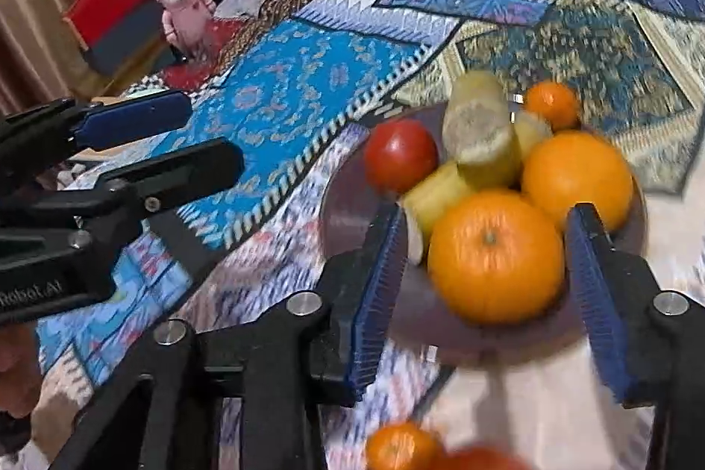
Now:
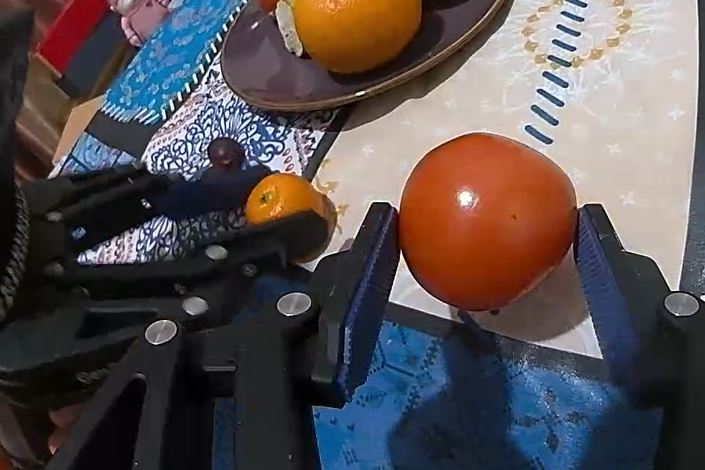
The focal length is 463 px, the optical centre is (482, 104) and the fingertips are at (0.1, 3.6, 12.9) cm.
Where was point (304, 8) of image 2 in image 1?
[447, 255]
